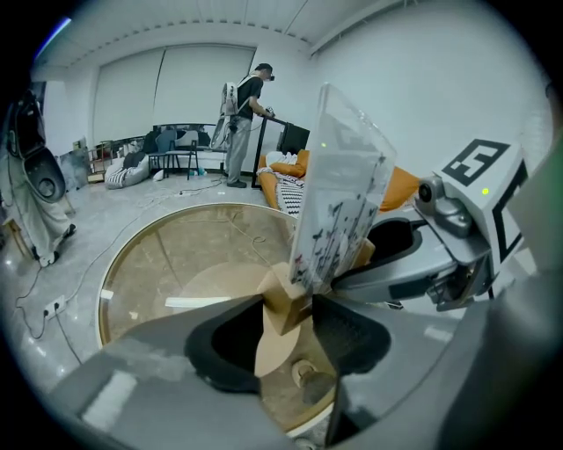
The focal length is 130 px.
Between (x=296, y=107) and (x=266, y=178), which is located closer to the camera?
(x=266, y=178)

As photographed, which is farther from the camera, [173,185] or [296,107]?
[296,107]

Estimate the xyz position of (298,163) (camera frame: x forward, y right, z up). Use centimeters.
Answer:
(151.8, 17.5, 77.3)

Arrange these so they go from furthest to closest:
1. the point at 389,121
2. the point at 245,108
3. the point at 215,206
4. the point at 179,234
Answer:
1. the point at 245,108
2. the point at 389,121
3. the point at 215,206
4. the point at 179,234

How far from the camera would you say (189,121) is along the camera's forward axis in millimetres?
1660

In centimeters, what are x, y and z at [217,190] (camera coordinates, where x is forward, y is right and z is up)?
(158.3, -86.5, 48.0)

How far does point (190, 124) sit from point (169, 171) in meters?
0.924

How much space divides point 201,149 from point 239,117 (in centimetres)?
114.6

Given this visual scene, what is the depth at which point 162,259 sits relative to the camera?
30.9cm

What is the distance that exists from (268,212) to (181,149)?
249.1 cm

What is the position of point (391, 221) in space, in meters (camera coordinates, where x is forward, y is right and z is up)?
(0.131, 0.125, 0.006)

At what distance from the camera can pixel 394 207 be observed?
0.606 m

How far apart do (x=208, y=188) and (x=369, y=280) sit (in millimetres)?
1912

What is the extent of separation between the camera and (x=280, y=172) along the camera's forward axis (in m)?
1.434

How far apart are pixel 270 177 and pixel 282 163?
0.355 m

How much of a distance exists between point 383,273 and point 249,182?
7.310ft

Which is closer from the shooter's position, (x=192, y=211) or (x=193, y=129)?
(x=192, y=211)

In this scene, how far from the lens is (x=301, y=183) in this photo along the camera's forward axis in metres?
1.209

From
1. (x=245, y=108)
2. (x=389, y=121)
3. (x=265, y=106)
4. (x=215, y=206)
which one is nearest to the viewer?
(x=215, y=206)

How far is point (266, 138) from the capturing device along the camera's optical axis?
155.1 centimetres

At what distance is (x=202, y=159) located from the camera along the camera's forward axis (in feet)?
6.574

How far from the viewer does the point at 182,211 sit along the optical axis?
35.8 cm

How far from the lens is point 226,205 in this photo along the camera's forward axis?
442mm
